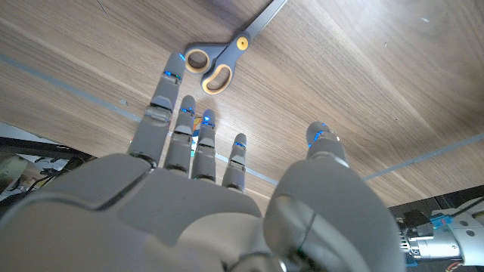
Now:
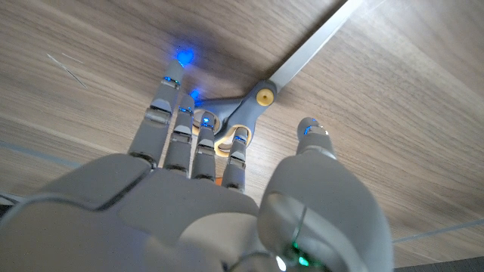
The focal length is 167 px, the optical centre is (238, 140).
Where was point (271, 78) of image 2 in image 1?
[247, 30]
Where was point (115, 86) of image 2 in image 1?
[133, 20]
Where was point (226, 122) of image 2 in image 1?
[214, 62]
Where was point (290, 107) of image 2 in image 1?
[260, 56]
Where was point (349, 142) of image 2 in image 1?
[299, 91]
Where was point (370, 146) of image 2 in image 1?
[313, 96]
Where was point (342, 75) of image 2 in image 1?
[293, 35]
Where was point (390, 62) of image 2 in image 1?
[321, 30]
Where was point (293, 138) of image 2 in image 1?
[261, 84]
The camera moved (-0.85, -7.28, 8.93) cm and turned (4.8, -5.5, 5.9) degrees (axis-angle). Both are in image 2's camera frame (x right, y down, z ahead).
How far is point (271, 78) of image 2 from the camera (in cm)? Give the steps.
Match in image 1: (247, 30)
Lens distortion: small, but non-square pixels can throw off triangulation
Depth by eye: about 16.4 cm
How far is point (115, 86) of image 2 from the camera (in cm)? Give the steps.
Match in image 1: (133, 20)
Lens distortion: small, but non-square pixels can throw off triangulation
Depth by eye: about 19.1 cm
